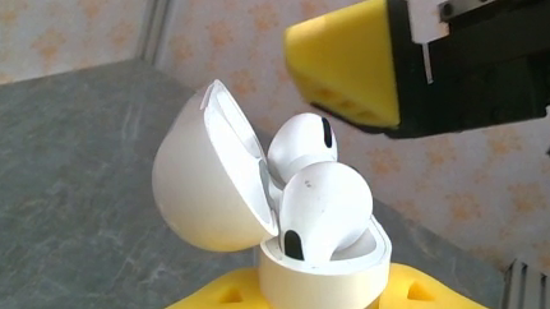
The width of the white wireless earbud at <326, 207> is 1.5 cm.
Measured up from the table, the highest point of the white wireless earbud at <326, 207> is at 34.2 cm.
